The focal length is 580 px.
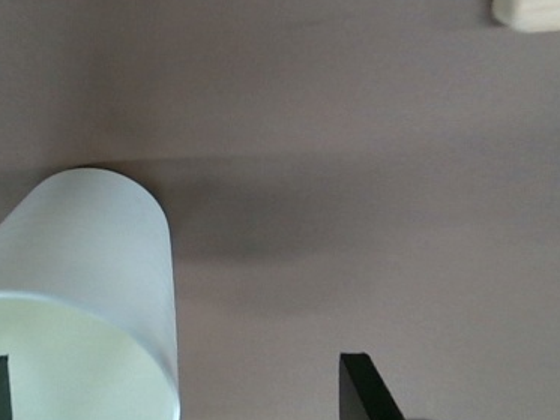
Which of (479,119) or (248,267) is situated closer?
(479,119)

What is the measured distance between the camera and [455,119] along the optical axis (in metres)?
0.205

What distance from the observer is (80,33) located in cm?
17.7

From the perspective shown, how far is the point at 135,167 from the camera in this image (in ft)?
0.671

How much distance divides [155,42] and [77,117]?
3.9 cm

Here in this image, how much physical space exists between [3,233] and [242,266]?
95 mm

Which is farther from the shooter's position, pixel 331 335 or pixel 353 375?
pixel 331 335

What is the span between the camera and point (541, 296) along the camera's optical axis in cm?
25.0

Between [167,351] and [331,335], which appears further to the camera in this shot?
[331,335]

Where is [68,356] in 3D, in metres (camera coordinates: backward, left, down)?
(-0.201, 0.074, 0.051)

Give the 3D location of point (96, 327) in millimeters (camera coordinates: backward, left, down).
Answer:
(-210, 67, 43)

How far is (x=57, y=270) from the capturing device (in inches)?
5.65

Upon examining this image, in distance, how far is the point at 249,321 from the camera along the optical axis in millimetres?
247

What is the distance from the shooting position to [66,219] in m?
0.169

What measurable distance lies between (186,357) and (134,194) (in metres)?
0.090

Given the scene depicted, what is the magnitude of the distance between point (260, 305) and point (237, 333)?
0.018 meters

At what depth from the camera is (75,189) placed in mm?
188

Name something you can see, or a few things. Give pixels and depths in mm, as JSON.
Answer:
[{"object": "cup", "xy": [66, 302], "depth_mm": 134}]
